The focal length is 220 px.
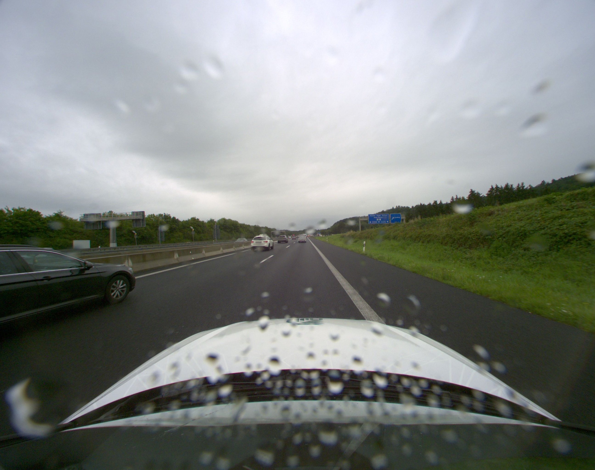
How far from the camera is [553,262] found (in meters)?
7.12

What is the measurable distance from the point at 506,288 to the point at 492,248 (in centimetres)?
549

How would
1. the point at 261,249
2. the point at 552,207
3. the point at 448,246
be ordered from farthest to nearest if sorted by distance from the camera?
the point at 261,249
the point at 448,246
the point at 552,207

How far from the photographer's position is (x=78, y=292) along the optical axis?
4356 mm

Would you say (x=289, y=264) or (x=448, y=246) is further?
(x=448, y=246)

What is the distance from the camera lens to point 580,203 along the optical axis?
8.88m

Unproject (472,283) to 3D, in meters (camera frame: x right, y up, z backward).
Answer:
(5.02, -1.43, -6.54)

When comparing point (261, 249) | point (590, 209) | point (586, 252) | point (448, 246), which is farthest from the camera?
point (261, 249)

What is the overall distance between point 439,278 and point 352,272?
119 inches

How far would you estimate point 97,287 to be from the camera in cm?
473

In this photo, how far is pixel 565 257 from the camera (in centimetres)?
710

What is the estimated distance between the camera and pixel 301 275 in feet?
28.3

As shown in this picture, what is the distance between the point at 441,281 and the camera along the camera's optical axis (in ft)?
23.8

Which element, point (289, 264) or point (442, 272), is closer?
point (442, 272)

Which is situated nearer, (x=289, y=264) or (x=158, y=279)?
(x=158, y=279)

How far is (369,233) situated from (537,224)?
952 inches

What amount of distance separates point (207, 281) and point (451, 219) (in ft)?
56.8

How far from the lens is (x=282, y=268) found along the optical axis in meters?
10.6

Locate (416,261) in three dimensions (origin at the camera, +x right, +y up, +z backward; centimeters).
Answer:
(614, -144, -1187)

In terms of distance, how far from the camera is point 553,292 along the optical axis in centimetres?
532

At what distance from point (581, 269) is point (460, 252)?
5048 millimetres

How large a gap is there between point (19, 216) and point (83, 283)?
249 feet

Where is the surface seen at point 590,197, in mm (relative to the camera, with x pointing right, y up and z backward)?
(11517, 1424, -8875)
